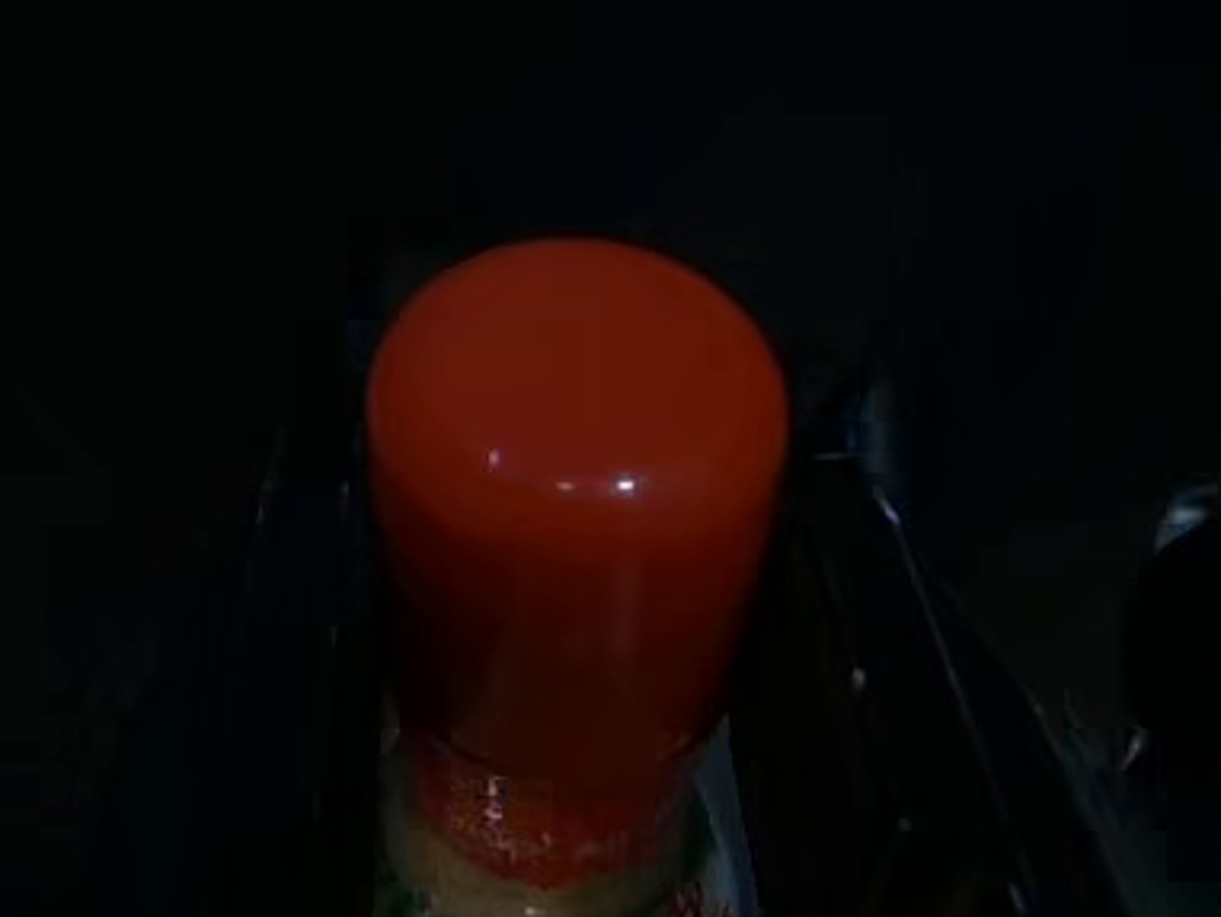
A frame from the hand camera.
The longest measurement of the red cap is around 1.4 in.
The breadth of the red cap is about 0.9 in.
